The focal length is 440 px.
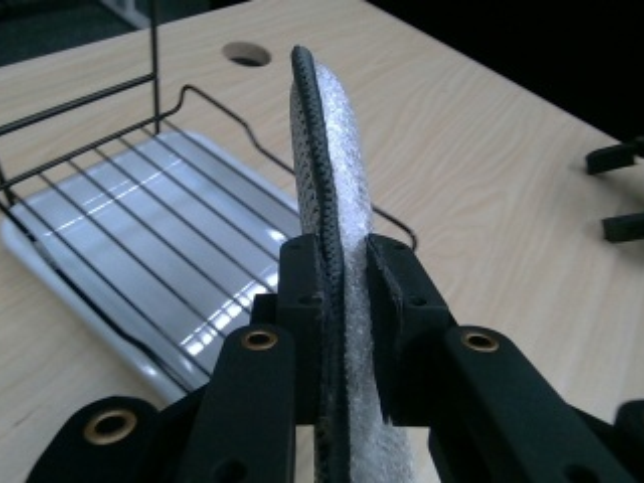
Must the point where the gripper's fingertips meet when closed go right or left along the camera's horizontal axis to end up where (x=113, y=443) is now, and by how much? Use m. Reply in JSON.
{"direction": "left", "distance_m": 0.031}

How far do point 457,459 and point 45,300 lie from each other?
233 millimetres

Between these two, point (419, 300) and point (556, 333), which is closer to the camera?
point (419, 300)

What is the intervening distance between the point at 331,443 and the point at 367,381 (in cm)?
1.4

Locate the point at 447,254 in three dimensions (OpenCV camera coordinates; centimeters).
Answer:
(9.2, 1.0, 32.7)

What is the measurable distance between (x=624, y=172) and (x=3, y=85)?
1.921 ft

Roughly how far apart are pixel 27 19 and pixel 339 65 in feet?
5.193

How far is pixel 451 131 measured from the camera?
1.439 ft

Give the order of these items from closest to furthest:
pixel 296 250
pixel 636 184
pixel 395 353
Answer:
pixel 395 353 < pixel 296 250 < pixel 636 184

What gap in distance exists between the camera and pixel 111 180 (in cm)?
28.4

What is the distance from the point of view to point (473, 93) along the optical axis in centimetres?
50.1

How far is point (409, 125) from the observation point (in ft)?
1.394

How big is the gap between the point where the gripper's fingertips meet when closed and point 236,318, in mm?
148

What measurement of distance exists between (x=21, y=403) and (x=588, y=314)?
358 millimetres

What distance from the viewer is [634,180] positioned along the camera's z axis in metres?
0.464

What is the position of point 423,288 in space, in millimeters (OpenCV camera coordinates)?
(19, 9, 84)

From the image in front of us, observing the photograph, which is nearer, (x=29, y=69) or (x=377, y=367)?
(x=377, y=367)

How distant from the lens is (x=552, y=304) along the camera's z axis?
0.322 metres

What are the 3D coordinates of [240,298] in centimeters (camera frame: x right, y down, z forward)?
(-4.8, 3.4, 25.6)

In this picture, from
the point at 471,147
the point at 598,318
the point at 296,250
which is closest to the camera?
the point at 296,250

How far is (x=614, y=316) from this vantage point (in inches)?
12.99

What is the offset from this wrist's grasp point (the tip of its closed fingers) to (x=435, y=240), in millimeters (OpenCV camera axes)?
(80, -8, 219)

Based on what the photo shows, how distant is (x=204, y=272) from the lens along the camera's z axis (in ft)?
0.855

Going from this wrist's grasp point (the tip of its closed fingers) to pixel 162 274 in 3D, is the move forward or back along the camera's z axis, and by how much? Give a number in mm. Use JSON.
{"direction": "forward", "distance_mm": 139}

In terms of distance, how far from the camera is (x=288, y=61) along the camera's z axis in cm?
44.7

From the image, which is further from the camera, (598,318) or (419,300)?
(598,318)

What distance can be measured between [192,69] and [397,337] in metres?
0.388
